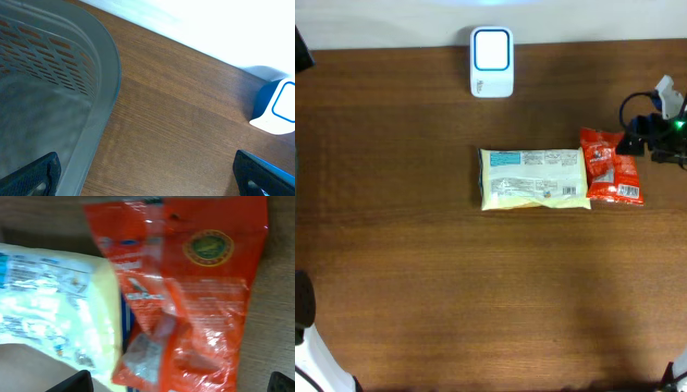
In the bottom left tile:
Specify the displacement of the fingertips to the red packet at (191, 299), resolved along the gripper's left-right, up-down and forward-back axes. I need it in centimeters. right by 0.7; up by 2.2; forward by 4.3
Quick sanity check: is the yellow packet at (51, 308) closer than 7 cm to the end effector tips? nope
